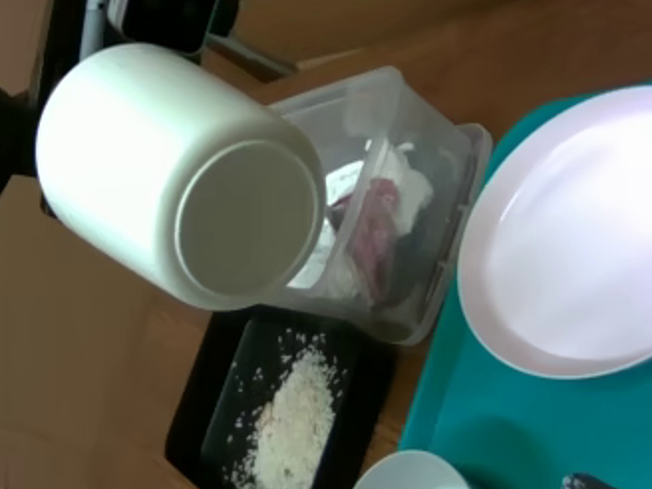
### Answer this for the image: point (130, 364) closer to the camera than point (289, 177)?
Nope

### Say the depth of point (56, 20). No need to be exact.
342 millimeters

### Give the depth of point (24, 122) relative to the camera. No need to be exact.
324 millimeters

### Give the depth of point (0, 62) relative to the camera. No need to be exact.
854 millimeters

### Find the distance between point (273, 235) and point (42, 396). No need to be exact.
892 millimeters

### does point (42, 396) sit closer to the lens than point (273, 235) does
Nope

